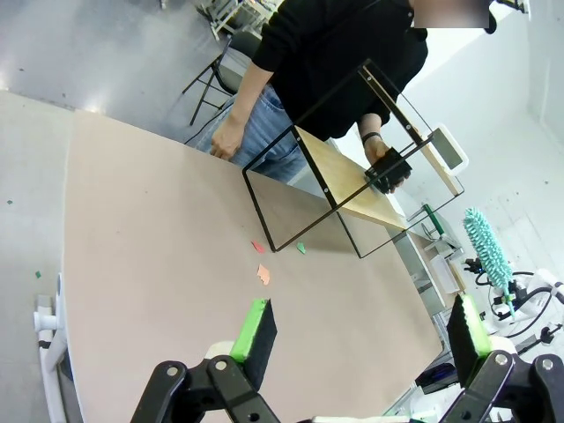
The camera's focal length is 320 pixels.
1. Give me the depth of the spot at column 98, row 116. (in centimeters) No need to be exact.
about 45 cm
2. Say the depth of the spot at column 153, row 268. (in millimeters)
about 391 mm
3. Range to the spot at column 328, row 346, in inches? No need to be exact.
about 22 in
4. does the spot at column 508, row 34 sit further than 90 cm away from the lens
yes
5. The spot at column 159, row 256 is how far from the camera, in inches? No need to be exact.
about 16 in
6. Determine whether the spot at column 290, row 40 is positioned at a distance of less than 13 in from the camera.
no
